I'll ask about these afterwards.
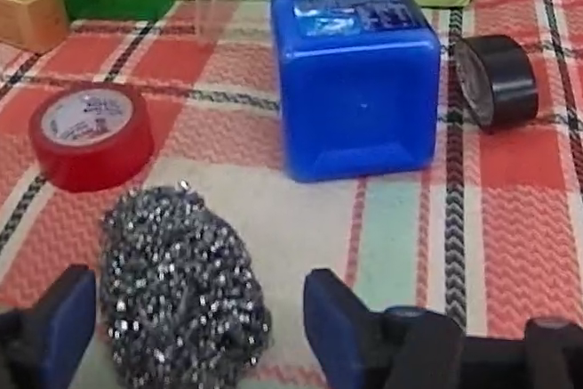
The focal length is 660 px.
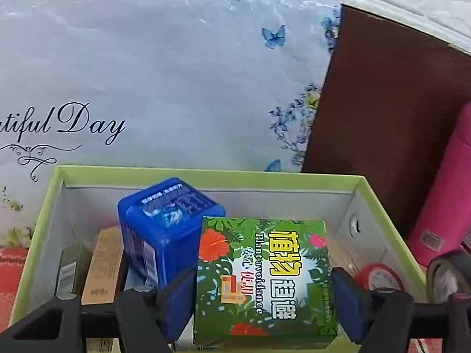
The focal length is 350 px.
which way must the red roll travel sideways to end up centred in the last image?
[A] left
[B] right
[A] left
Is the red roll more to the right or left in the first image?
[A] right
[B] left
[B] left
